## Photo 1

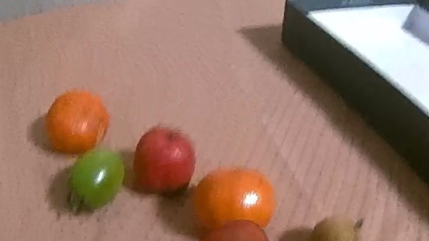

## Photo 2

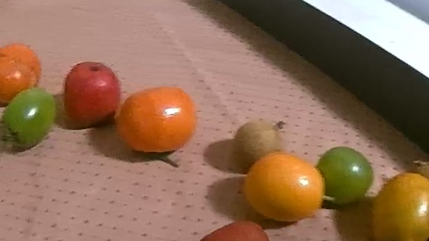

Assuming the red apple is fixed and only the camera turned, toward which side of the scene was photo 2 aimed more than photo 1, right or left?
right

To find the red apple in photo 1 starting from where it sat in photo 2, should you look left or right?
right

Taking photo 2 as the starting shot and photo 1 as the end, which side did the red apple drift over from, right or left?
left

